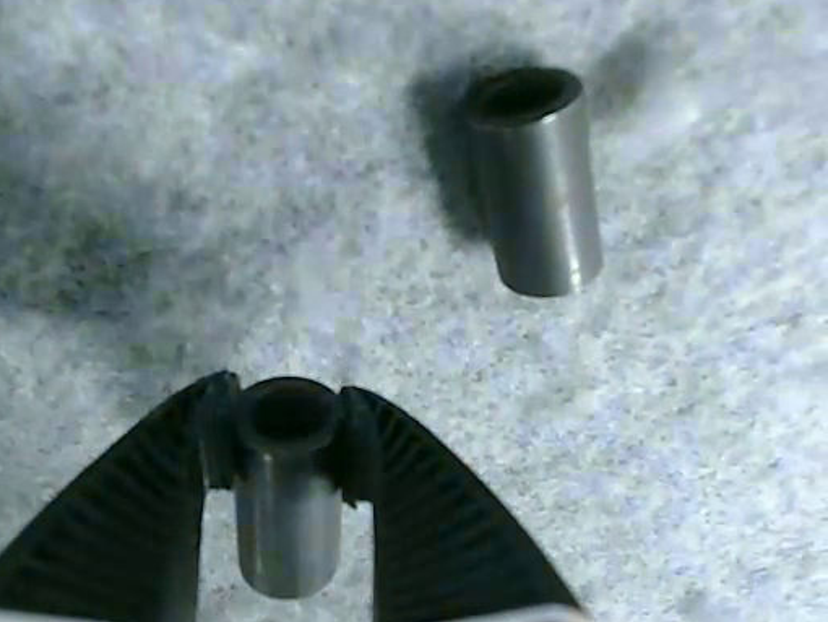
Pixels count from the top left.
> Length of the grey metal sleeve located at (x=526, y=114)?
Best guess, 0.037m.
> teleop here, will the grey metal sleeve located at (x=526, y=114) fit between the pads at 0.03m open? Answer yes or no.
yes
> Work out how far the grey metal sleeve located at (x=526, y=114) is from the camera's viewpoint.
Maybe 0.108m.
